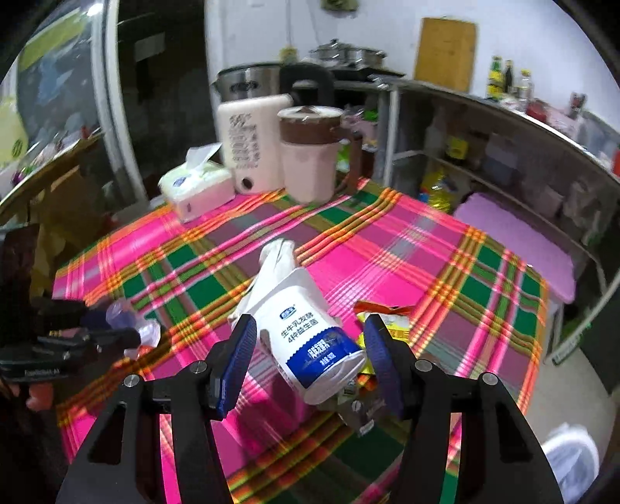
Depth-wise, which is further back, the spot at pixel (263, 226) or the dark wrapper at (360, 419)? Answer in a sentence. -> The spot at pixel (263, 226) is farther.
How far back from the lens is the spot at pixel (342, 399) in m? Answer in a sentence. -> It's 0.136 metres away.
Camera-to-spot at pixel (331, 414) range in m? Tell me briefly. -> About 0.141 metres.
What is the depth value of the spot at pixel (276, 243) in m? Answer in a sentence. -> It's 0.218 metres away.
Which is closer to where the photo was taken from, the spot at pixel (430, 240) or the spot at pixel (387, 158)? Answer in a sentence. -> It's the spot at pixel (430, 240).
